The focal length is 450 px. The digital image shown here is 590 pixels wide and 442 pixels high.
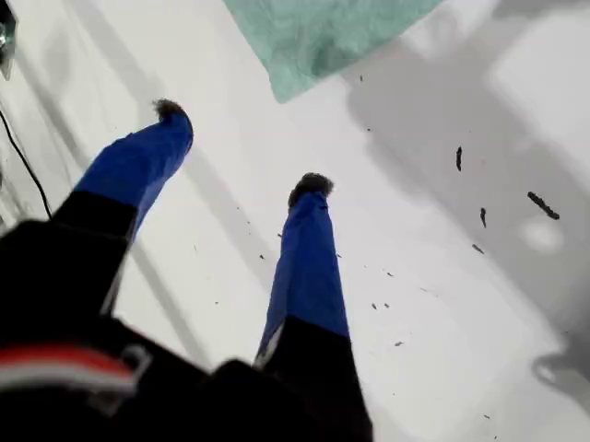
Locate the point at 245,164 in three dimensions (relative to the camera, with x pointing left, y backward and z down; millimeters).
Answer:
(33, -322, -41)

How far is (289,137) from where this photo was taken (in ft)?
0.95

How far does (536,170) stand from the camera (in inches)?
7.93

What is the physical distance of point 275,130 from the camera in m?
0.30

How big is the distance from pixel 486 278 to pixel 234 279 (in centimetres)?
20.1

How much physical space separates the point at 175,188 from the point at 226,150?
0.08 meters

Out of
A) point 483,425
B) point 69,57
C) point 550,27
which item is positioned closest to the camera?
point 550,27

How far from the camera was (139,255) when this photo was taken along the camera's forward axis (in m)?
0.45

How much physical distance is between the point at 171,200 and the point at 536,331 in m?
0.29

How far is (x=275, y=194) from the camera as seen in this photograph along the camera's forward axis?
1.026 feet

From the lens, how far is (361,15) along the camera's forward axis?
0.759 ft

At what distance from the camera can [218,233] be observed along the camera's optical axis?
36.5 cm

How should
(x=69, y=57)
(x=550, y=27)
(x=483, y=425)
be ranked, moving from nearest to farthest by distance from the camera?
(x=550, y=27)
(x=483, y=425)
(x=69, y=57)

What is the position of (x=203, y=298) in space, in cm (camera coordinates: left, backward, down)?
(8.0, -40.5, 6.9)

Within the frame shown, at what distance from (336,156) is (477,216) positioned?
0.09 meters

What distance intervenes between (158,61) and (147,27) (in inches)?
1.01

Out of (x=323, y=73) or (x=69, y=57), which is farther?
(x=69, y=57)

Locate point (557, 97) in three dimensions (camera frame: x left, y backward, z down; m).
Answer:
(-0.109, -0.188, -0.052)

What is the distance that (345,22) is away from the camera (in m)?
0.24

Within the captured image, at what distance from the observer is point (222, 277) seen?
0.38 metres

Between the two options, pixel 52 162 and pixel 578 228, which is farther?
pixel 52 162

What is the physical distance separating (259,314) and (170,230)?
11.6 cm

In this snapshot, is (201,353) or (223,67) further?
(201,353)
